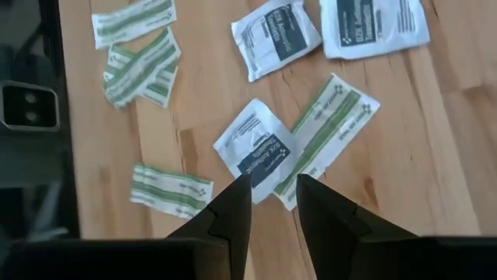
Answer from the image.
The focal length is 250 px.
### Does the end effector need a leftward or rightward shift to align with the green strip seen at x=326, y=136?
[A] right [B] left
A

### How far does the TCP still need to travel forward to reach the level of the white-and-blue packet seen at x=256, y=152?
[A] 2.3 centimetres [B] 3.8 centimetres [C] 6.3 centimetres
C

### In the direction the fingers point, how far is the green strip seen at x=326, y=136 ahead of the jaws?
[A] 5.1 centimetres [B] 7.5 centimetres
A

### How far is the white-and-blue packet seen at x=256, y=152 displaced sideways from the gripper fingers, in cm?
Left 0.8 centimetres.

